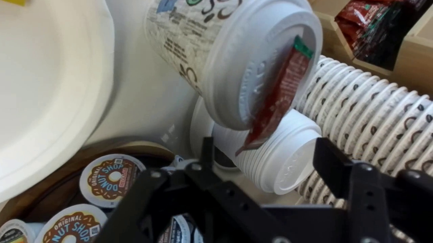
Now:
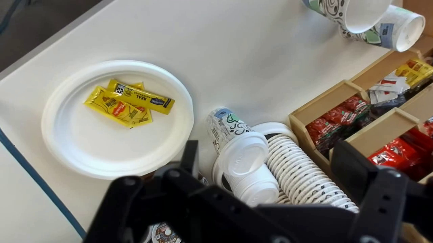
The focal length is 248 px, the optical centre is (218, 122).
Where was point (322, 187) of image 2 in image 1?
[420, 107]
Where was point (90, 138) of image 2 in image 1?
out of view
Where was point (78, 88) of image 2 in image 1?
out of view
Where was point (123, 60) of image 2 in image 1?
out of view
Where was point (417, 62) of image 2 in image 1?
out of view
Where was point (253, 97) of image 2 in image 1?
out of view
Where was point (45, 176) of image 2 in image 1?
out of view
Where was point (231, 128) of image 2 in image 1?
[217, 1]
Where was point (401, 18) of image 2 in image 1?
out of view
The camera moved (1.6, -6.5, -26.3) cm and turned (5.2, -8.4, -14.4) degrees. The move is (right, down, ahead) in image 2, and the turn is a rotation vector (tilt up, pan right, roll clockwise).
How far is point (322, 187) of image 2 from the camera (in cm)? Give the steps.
Same point in image 1: (420, 107)
Lens distortion: small
Corrected for the turn = (420, 107) rotated by (-5.2, 8.4, 14.4) degrees = (485, 193)
Disparity in x = 485 - 322 = 163 px
Pixels from centre = 485 - 218 = 267 px
Depth = (focal length * move right - pixels from centre * move ahead) / disparity = (248 * 1.6 - 267 * (-26.3)) / 163 = (396.8 - (-7022.1)) / 163 = 7418.9 / 163 = 45.5 cm
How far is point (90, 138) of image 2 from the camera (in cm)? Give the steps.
Same point in image 1: out of view, so can't triangulate
Depth: about 40.1 cm
